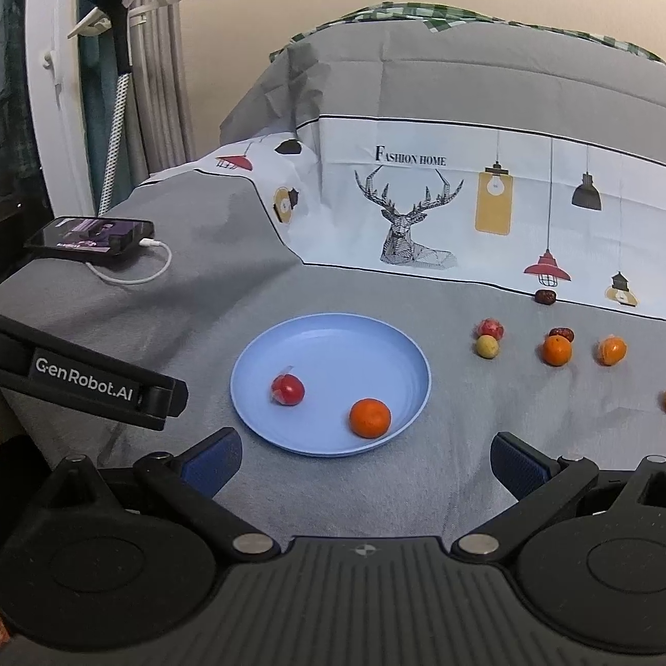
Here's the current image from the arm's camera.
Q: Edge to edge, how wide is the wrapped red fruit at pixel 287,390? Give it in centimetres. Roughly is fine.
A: 3 cm
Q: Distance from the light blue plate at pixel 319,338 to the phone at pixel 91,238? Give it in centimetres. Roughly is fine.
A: 28 cm
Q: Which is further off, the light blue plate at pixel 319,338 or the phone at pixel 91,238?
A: the light blue plate
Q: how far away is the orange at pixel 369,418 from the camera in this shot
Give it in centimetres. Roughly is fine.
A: 33 cm
